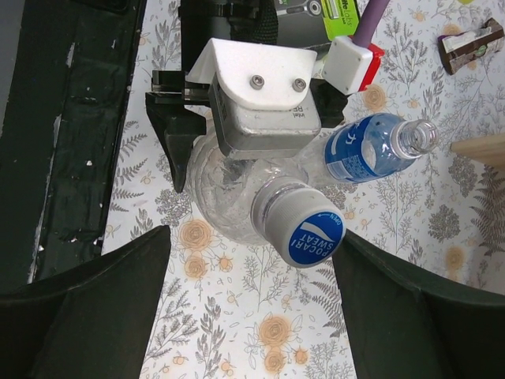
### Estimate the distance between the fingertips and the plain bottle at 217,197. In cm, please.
2.6 cm

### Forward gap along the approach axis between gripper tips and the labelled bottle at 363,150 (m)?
0.122 m

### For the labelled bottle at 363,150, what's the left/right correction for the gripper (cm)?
9.8 cm to the right

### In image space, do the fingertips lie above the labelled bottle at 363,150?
no

